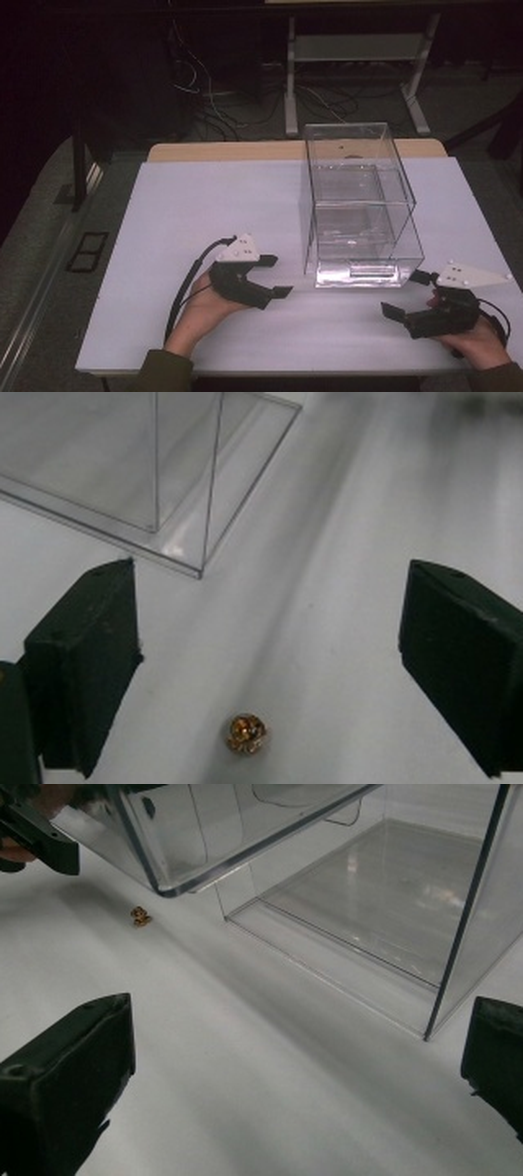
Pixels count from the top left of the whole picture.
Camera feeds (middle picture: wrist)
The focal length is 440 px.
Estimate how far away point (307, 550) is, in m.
0.205
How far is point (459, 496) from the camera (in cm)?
24.5
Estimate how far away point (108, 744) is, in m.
0.140
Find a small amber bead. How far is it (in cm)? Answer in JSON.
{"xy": [245, 734], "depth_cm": 14.1}
